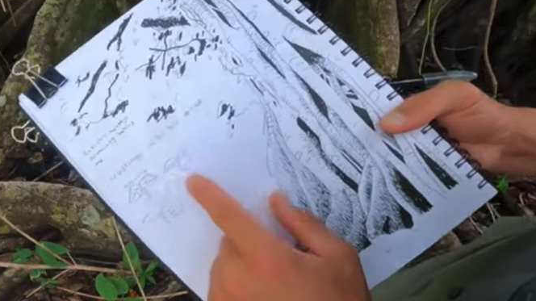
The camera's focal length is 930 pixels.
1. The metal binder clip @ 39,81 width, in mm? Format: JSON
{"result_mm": 27}
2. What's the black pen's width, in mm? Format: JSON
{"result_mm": 10}
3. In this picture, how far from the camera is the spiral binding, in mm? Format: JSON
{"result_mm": 720}
